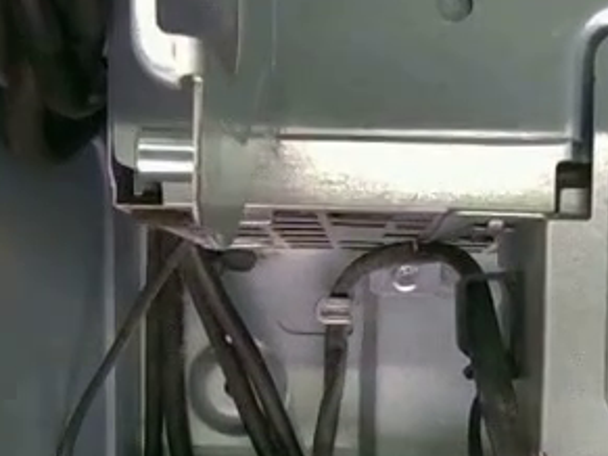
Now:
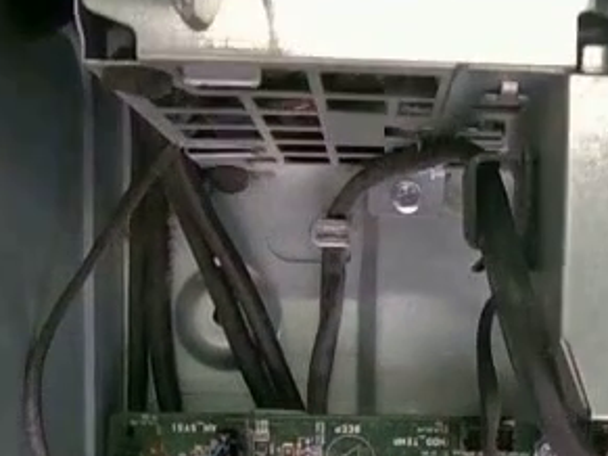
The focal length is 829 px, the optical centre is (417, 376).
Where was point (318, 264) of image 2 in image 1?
[322, 337]
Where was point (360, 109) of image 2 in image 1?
[361, 226]
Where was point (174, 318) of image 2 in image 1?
[187, 387]
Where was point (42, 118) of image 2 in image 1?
[70, 223]
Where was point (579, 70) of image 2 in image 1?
[557, 214]
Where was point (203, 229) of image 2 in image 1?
[215, 308]
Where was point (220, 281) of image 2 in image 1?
[231, 356]
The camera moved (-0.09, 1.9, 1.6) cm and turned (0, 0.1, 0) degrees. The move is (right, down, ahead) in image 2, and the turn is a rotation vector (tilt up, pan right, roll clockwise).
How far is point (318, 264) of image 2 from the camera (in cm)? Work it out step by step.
In image 1: (322, 337)
Lens distortion: small
Corrected for the turn = (322, 337) rotated by (0, -0.1, 0) degrees = (321, 337)
Parallax in y = 337 - 264 = 73 px
Pixels from centre = 337 - 376 = -39 px
Depth = (focal length * move down - pixels from centre * move ahead) / parallax = (829 * 1.9 - (-39) * 1.6) / 73 = (1575.1 - (-62.4)) / 73 = 1637.5 / 73 = 22.4 cm
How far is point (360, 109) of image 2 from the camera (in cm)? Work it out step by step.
In image 1: (361, 226)
Lens distortion: small
Corrected for the turn = (361, 226) rotated by (0, -0.1, 0) degrees = (360, 226)
Parallax in y = 226 - 109 = 117 px
Pixels from centre = 226 - 376 = -150 px
Depth = (focal length * move down - pixels from centre * move ahead) / parallax = (829 * 1.9 - (-150) * 1.6) / 117 = (1575.1 - (-240)) / 117 = 1815.1 / 117 = 15.5 cm
